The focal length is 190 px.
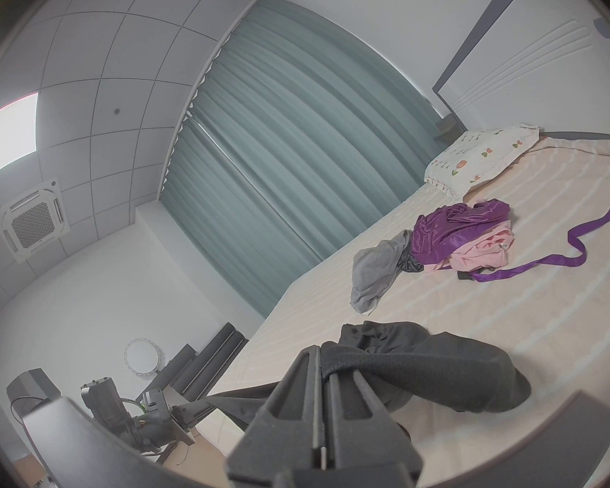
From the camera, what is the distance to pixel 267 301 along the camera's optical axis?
266.3cm

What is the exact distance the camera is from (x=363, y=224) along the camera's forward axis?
1.674 meters

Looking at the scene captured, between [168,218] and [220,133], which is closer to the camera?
[220,133]

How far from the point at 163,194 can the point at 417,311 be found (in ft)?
12.029

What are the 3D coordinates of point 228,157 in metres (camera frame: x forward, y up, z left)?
(1.915, 0.965, 0.864)

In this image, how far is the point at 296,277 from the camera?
223.3cm

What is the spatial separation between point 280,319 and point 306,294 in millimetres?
241

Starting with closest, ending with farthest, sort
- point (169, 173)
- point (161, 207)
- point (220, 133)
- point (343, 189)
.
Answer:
point (343, 189)
point (220, 133)
point (169, 173)
point (161, 207)

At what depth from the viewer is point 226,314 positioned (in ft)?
8.425

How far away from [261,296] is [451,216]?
8.690 ft

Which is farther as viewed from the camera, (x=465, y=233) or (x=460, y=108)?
(x=460, y=108)

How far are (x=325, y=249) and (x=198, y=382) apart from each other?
7.481ft

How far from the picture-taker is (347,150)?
146.4cm

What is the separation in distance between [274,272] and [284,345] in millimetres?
1616

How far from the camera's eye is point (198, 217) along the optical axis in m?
2.517

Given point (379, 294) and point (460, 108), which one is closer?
point (379, 294)

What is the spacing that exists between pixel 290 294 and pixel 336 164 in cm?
118.3

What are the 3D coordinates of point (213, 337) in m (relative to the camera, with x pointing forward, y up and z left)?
(2.475, -1.393, 1.407)

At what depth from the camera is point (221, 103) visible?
1678 mm

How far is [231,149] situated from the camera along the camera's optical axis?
6.101 feet

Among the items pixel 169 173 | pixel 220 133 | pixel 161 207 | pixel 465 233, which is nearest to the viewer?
pixel 465 233

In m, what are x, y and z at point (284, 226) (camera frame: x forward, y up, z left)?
(2.009, 0.184, 0.223)

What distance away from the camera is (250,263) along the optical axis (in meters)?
2.454
